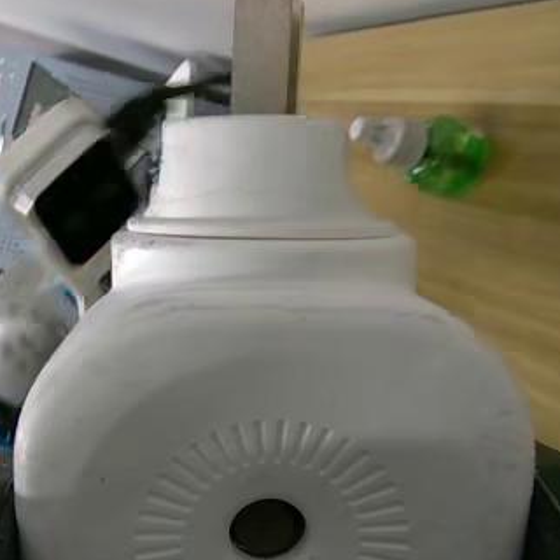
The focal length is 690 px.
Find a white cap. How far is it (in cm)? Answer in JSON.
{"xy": [398, 139], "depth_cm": 37.1}
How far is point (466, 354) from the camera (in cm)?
6.9
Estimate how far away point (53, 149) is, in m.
0.245
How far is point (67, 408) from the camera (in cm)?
7.0
